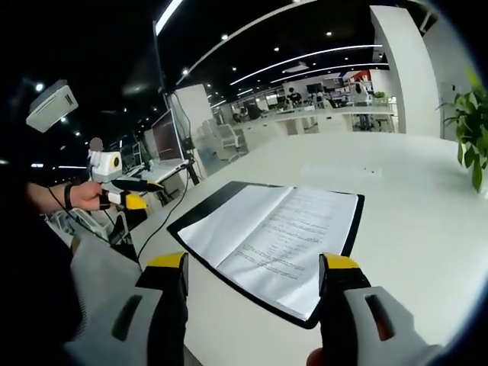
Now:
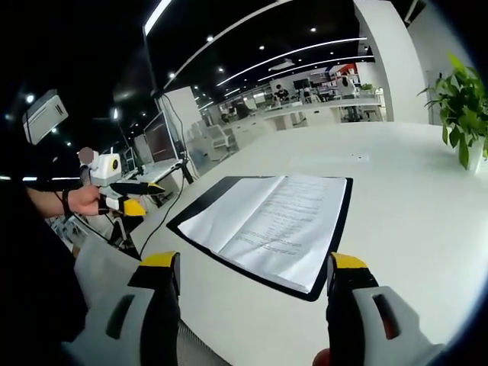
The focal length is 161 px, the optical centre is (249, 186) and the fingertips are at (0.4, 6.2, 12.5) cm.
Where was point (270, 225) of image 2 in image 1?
[273, 242]
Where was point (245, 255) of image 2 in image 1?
[245, 274]
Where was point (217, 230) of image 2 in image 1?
[217, 242]
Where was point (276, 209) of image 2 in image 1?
[281, 225]
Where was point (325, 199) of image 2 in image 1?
[335, 218]
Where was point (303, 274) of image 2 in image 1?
[304, 302]
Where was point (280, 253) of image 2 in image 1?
[282, 276]
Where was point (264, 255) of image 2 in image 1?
[264, 275]
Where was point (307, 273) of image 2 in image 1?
[308, 300]
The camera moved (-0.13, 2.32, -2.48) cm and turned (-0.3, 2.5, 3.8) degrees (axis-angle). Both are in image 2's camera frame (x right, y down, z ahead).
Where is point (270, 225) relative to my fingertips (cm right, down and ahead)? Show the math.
Match in image 1: (273, 242)
Lens distortion: too large to triangulate
Estimated depth ~ 31.4 cm
Right of the camera = (x - centre x) * depth / focal length = (270 - 249) * 31.4 / 161 = 4.1 cm
Down from the camera = (y - centre y) * depth / focal length = (225 - 186) * 31.4 / 161 = 7.6 cm
From the fingertips = (right, down, depth) - fingertips = (4.1, 7.6, 31.4) - (0.4, 6.2, 12.5) = (3.7, 1.4, 18.9) cm
Is that point where the fingertips would close? no
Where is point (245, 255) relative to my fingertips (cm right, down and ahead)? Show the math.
Match in image 1: (245, 274)
Lens distortion: too large to triangulate
Estimated depth ~ 26.3 cm
Right of the camera ~ -0.7 cm
Down from the camera ~ 12.1 cm
From the fingertips = (right, down, depth) - fingertips = (-0.7, 12.1, 26.3) - (0.4, 6.2, 12.5) = (-1.1, 5.9, 13.8) cm
Is that point where the fingertips would close? no
